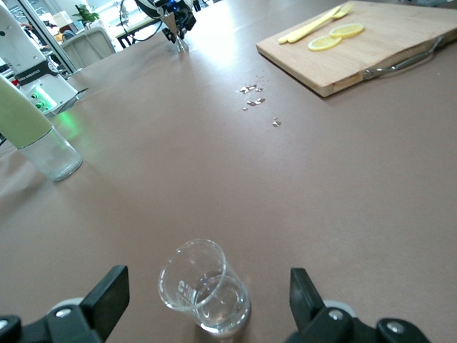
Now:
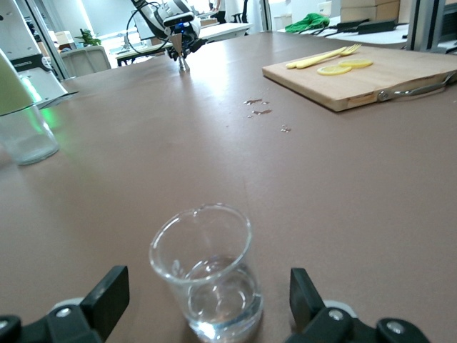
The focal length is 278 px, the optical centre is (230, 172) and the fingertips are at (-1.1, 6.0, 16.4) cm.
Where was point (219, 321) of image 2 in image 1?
[221, 320]
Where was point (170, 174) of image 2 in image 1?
[178, 183]
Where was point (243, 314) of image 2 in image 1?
[238, 307]
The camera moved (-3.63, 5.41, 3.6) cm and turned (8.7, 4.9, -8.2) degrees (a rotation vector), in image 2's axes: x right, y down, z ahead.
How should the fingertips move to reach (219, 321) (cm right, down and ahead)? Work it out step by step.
Match in image 1: (221, 320)
Lens distortion: small
With the camera's turn undone = (221, 320) rotated by (-8.7, -4.9, 8.2) degrees = (168, 376)
Shift in y = 376 − 321 = 55 px
Pixels from centre = 376 − 172 = 204 px
Depth = (focal length × move down − pixels from centre × move ahead) / shift = (278 × 5.41 − 204 × 3.6) / 55 = (1503.98 − 734.4) / 55 = 769.58 / 55 = 14.0 cm
Right of the camera = (x − centre x) × depth / focal length = (219 − 230) × 14.0 / 278 = -0.6 cm
Down from the camera = (y − centre y) × depth / focal length = (321 − 172) × 14.0 / 278 = 7.5 cm
From the fingertips = (right, down, depth) − fingertips = (-0.6, 7.5, 14.0) − (-1.1, 6.0, 16.4) = (0.5, 1.5, -2.4) cm
Between the fingers? maybe
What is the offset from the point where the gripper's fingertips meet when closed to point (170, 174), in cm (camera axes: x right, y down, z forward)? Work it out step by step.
Match in image 1: (178, 183)
Lens distortion: small
With the camera's turn undone = (178, 183) rotated by (-8.7, -4.9, 8.2) degrees = (148, 217)
Shift in y = 217 − 174 = 43 px
Pixels from centre = 217 − 172 = 45 px
Depth = (focal length × move down − pixels from centre × move ahead) / shift = (278 × 5.41 − 45 × 3.6) / 43 = (1503.98 − 162) / 43 = 1341.98 / 43 = 31.2 cm
Right of the camera = (x − centre x) × depth / focal length = (170 − 230) × 31.2 / 278 = -6.7 cm
Down from the camera = (y − centre y) × depth / focal length = (174 − 172) × 31.2 / 278 = 0.2 cm
From the fingertips = (right, down, depth) − fingertips = (-6.7, 0.2, 31.2) − (-1.1, 6.0, 16.4) = (-5.6, -5.8, 14.8) cm
Between the fingers? no
